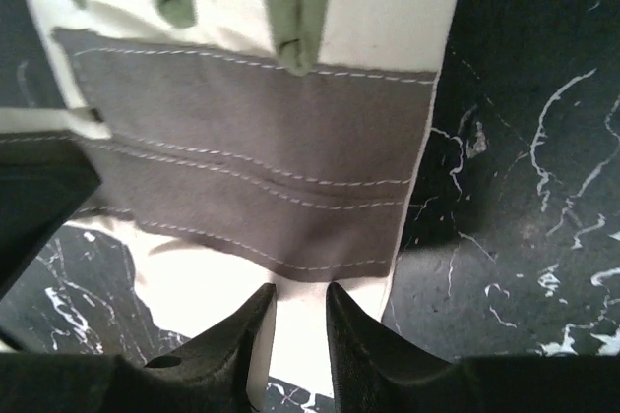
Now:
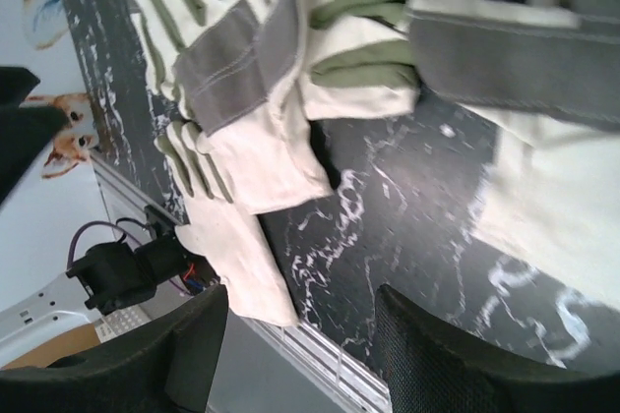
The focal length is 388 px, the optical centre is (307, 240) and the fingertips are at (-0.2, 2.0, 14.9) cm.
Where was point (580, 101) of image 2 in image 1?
[154, 215]
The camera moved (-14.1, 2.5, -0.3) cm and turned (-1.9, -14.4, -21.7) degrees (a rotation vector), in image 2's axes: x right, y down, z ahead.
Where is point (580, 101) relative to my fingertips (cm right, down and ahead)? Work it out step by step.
Match in image 1: (154, 215)
Lens distortion: small
Without the rotation = (154, 215) rotated by (1.9, 14.4, 21.7) degrees = (277, 170)
Shift in x = 277 - 580 = -303 px
Pixels from centre = 277 - 307 = -30 px
Depth = (focal length * move right - pixels from centre * move ahead) / shift = (388 * (-14.1) - (-30) * (-0.3)) / (-303) = (-5470.8 - 9) / (-303) = -5479.8 / (-303) = 18.1 cm
Right of the camera: about 12.9 cm
Down from the camera: about -6.6 cm
From the fingertips = (right, down, depth) - fingertips = (12.9, -6.6, 18.1) - (-0.2, 2.0, 14.9) = (13.1, -8.6, 3.2) cm
Would closing now pinch that exact spot? no
